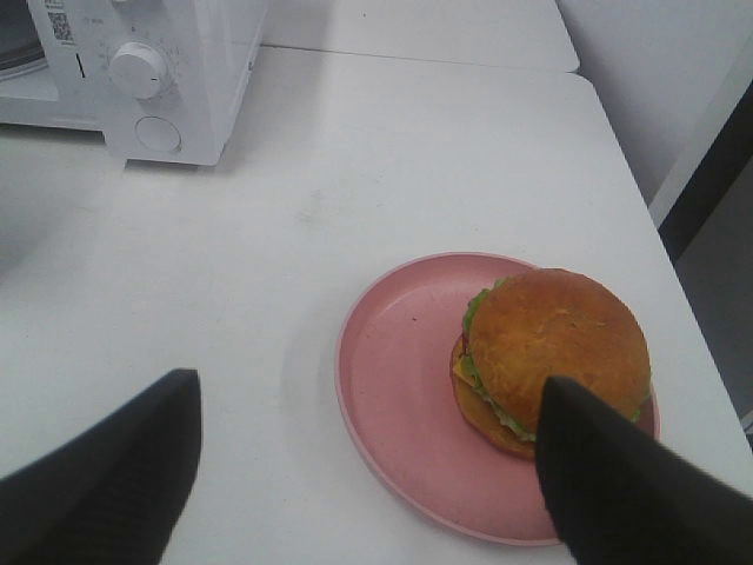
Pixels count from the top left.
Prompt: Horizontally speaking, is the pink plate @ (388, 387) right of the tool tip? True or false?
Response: True

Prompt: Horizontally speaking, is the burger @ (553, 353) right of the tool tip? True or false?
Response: True

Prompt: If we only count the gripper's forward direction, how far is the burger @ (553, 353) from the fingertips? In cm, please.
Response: Approx. 16.7 cm

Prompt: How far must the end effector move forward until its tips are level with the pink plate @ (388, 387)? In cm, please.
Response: Approx. 22.9 cm

